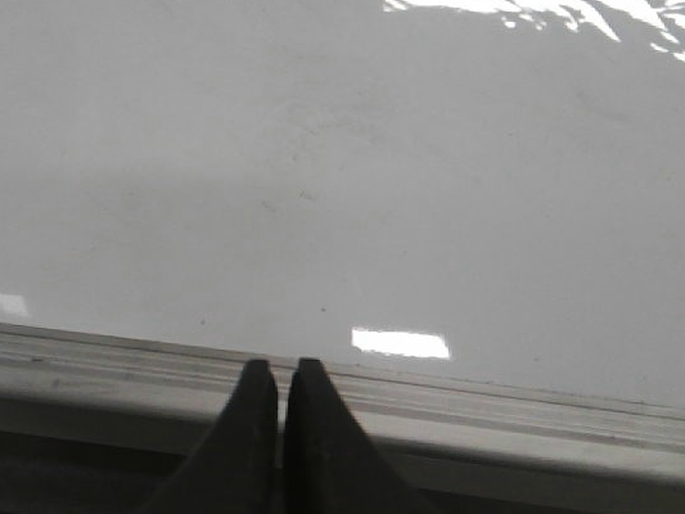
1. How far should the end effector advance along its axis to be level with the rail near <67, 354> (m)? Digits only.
0.063
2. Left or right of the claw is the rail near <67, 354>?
left
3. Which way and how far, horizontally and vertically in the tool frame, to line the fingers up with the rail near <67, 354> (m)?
0.062 to the left, 0.028 down
